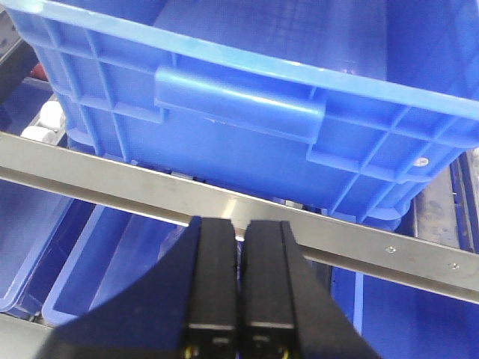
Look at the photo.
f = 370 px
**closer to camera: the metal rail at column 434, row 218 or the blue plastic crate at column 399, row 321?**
the metal rail

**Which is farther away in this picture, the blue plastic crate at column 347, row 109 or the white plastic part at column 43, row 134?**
the white plastic part

